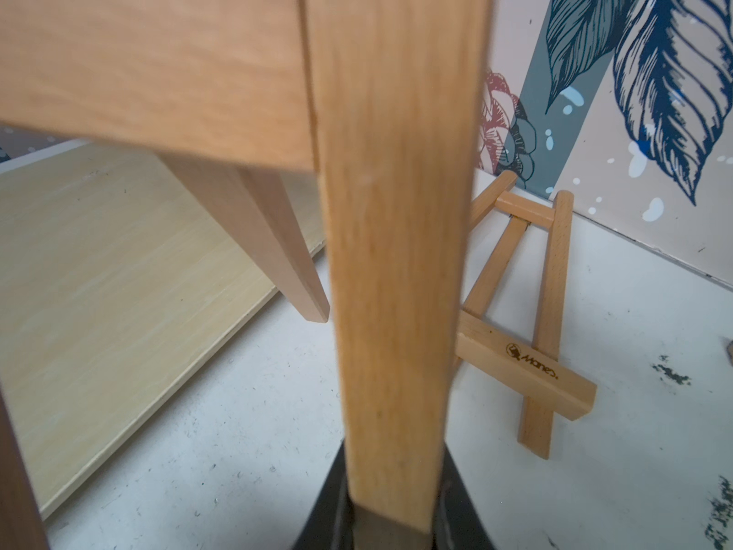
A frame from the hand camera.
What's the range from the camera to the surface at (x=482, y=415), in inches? About 9.3in
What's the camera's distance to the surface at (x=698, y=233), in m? About 0.320m
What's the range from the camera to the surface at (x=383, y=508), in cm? About 6.8cm
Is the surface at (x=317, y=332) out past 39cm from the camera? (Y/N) N
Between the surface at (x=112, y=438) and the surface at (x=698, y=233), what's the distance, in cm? About 57.6cm
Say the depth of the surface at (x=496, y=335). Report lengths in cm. About 22.1cm
